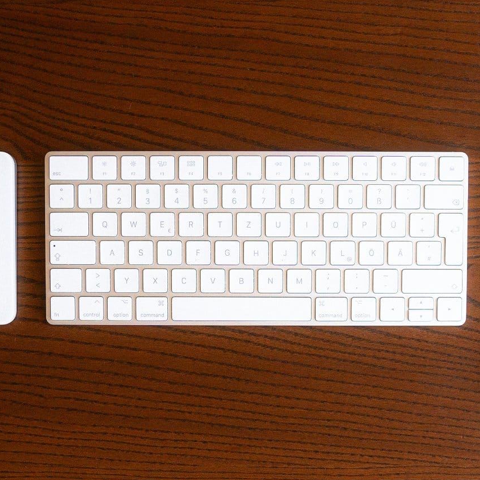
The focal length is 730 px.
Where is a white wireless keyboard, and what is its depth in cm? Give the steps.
Position in the image: (258, 239)
Edges: (45, 239), (464, 239)
Span in pixels = 464 - 45 = 419 px
Real span ≈ 28.2 cm
Distance = focal length × real span / span in pixels = 730 × 28.2 / 419 = 49.1 cm
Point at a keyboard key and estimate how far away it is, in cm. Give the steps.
Position in the image: (241, 309)
Edges: (171, 309), (311, 309)
Span in pixels = 311 - 171 = 140 px
Real span ≈ 9.4 cm
Distance = focal length × real span / span in pixels = 730 × 9.4 / 140 = 49.0 cm
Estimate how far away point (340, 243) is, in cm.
49.2
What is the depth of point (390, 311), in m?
0.492
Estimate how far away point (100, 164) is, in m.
0.491
